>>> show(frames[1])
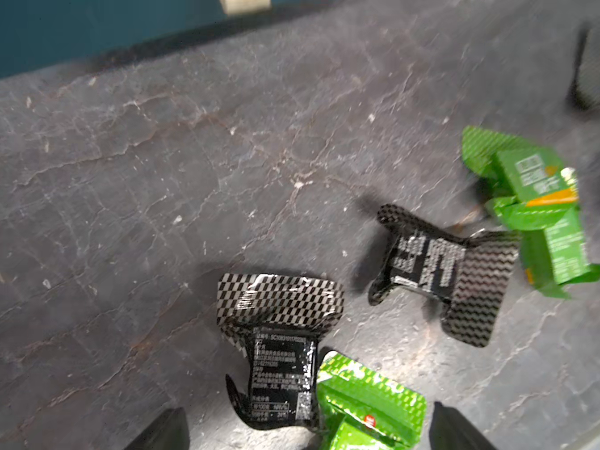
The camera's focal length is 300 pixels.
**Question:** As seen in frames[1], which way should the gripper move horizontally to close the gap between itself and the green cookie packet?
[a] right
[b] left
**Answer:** a

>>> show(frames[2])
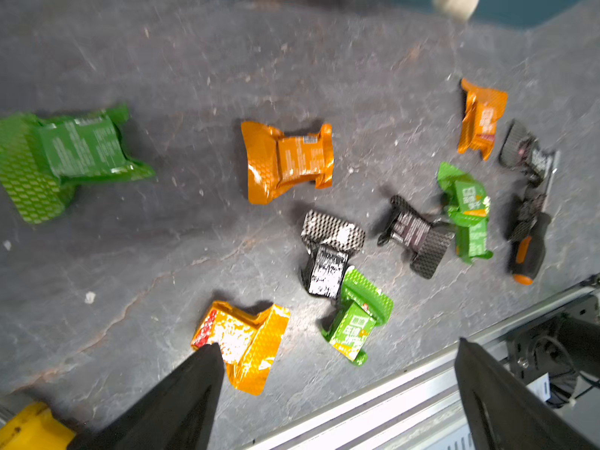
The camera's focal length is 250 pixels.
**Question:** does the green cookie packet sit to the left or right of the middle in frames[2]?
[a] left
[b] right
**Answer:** b

